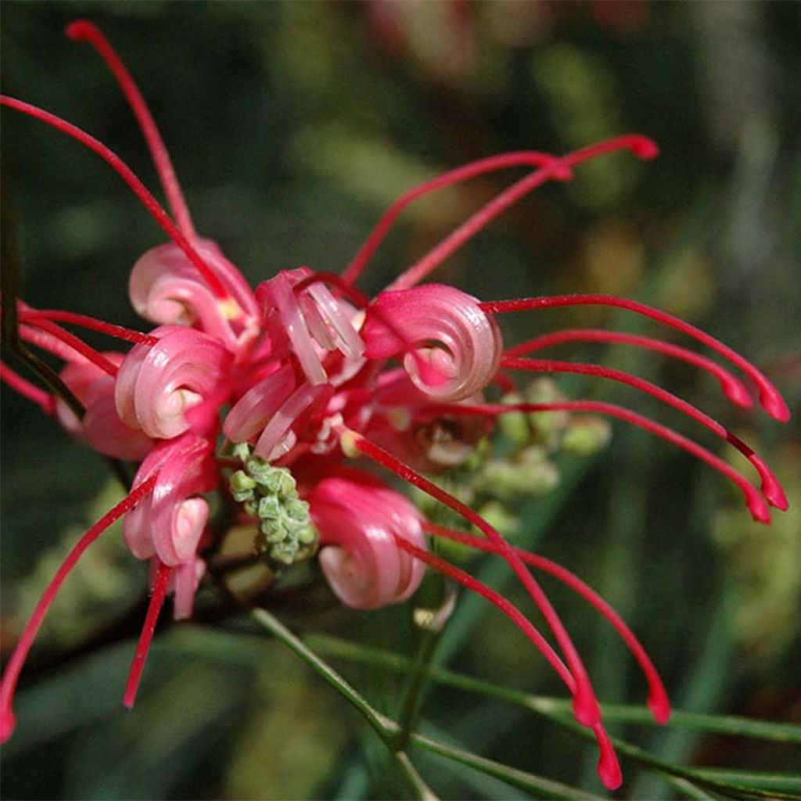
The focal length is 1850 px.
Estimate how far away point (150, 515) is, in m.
0.129
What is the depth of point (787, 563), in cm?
17.8
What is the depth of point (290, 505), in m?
0.129
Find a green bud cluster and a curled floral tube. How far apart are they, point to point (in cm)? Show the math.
Green bud cluster: at (516, 460), depth ≈ 15.4 cm
Curled floral tube: at (366, 540), depth ≈ 13.3 cm
Difference across the image ≈ 1.3 cm
Depth difference = 15.4 - 13.3 = 2.1 cm
Straight-line distance = √(difference across the image² + depth difference²) = √(1.3² + 2.1²) = 2.5 cm
